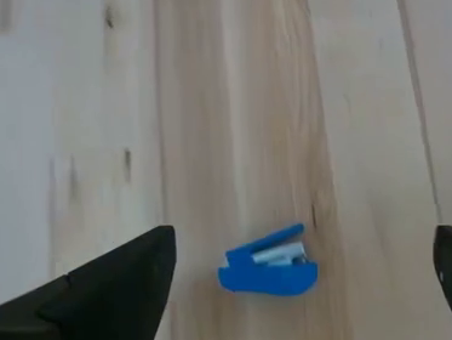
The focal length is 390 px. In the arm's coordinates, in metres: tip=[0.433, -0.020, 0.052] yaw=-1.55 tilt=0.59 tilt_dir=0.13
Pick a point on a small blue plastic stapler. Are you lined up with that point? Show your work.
Small blue plastic stapler: pixel (269, 266)
Spot straight below the gripper: (306, 251)
Offset right in the image ≈ -0.015 m
Offset up in the image ≈ -0.007 m
Image right, in the arm's axes = (cos(yaw), sin(yaw)) = (cos(-1.55), sin(-1.55)) = (0.021, -1.000)
Image up, in the arm's axes = (-sin(yaw), cos(yaw)) = (1.000, 0.021)
Move = offset right * image right + offset up * image up = -0.015 * (0.021, -1.000) + (-0.007) * (1.000, 0.021) = (-0.007, 0.015) m
Goal = tip + move = (0.433, -0.020) + (-0.007, 0.015) = (0.426, -0.005) m
Distance to move = sqrt((-0.007)^2 + 0.015^2) = 0.017 m
Lined up (within 0.02 m)? 0.017 < 0.02, so yes
